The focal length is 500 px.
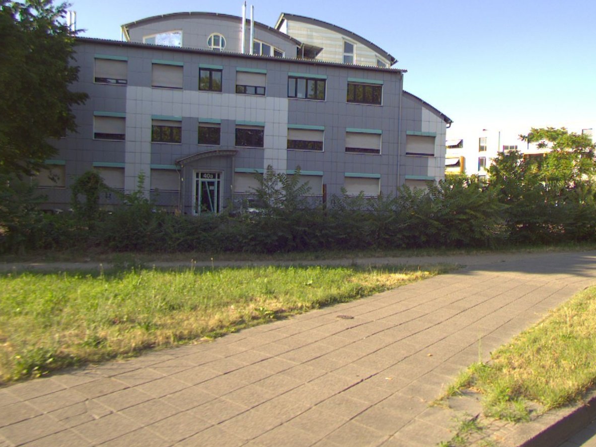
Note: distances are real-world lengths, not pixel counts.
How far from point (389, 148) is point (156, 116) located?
15984mm

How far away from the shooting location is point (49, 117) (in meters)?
25.5

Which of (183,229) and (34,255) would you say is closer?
(34,255)

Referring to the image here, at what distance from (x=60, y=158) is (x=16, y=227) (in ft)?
69.8

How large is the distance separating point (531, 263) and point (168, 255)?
319 inches

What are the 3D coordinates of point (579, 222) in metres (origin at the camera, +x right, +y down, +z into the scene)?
(9.34, -0.03, 16.24)

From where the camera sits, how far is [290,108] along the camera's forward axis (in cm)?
3370

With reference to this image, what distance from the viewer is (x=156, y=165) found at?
32.0 meters

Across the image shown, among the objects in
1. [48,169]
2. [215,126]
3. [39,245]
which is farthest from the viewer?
[215,126]

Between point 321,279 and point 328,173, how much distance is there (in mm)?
27103

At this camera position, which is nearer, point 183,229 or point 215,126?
point 183,229

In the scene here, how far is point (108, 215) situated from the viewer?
11.8 metres

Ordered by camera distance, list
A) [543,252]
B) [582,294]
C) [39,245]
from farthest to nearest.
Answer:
[543,252] → [39,245] → [582,294]

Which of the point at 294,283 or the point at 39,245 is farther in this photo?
the point at 39,245

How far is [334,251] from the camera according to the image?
12.3 metres

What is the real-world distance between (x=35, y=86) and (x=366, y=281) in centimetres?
2180

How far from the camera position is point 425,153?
3601 cm

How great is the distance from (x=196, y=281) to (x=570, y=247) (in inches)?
471

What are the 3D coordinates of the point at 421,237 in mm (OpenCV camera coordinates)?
(3325, 350, 13263)

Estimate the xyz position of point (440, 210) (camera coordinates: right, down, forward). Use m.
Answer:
(3.84, -0.35, 13.30)

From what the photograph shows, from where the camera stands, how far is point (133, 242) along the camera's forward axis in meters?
11.8

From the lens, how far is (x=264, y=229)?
12.2 m

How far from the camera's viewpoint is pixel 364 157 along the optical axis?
115 ft
